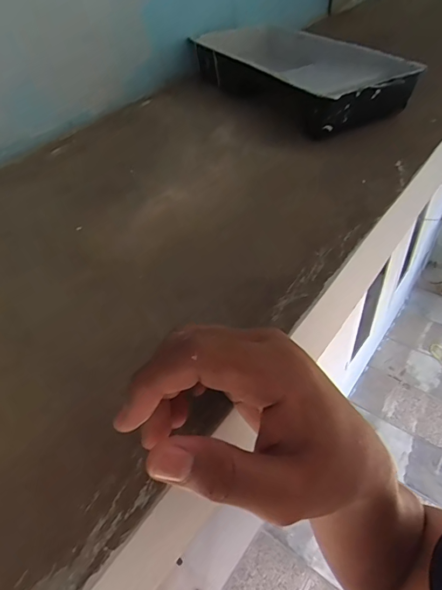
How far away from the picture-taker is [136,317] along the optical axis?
28.5 centimetres

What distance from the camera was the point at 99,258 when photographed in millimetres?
339

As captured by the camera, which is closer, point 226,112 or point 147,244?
point 147,244

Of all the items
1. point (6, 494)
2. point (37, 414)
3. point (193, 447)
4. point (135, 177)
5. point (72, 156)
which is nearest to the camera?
point (193, 447)

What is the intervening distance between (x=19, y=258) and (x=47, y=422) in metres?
0.170

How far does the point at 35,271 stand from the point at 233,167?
0.222 meters

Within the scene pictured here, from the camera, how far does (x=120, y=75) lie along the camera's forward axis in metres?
0.560

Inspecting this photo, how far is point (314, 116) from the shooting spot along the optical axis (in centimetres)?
44.7

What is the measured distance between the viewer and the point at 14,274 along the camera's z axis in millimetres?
332

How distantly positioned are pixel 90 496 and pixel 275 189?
29.2 cm

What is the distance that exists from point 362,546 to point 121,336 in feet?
0.730

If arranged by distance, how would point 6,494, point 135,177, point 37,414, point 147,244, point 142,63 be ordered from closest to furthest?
point 6,494 < point 37,414 < point 147,244 < point 135,177 < point 142,63

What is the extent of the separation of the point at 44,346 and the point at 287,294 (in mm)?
173

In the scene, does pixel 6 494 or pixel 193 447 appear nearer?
pixel 193 447

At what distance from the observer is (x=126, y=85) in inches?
22.26

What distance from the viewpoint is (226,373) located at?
0.169 m

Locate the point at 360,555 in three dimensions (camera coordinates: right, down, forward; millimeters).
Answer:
(101, 188, 293)

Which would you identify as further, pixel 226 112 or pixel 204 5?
pixel 204 5

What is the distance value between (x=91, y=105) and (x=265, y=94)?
228mm

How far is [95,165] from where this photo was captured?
46.0 cm

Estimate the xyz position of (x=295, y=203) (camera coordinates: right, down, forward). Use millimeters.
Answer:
(67, -83, 365)

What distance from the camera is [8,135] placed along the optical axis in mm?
482

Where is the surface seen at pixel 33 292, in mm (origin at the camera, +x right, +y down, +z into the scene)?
(-147, -2, 316)
